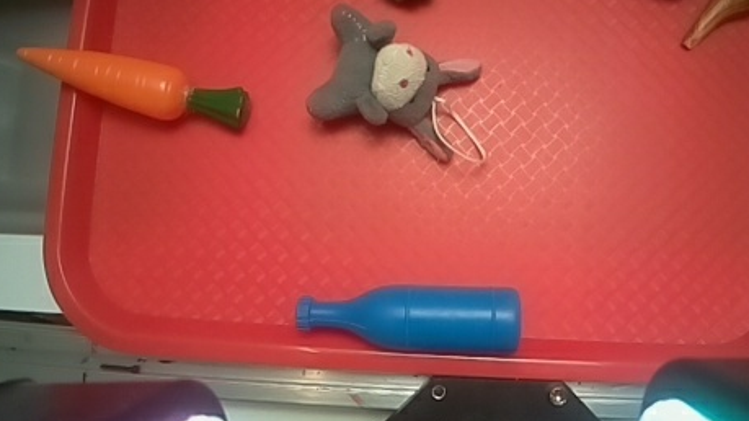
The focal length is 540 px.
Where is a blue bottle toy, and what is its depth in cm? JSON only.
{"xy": [413, 315], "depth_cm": 25.8}
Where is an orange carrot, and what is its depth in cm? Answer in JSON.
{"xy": [131, 85], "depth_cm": 27.8}
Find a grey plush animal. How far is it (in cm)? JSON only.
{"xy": [390, 85], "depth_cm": 25.9}
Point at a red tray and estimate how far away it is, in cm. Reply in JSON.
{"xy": [629, 240], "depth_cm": 28.7}
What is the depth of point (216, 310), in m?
0.289
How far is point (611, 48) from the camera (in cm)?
29.6
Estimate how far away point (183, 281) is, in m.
0.291
